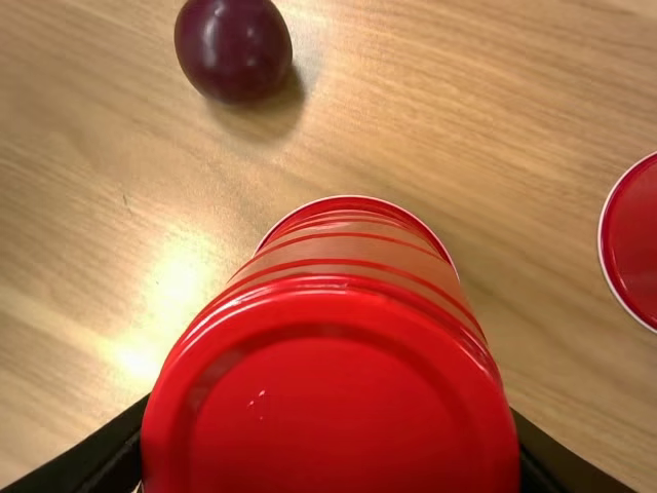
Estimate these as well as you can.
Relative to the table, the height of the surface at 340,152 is 0 millimeters.
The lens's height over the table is 201 millimeters.
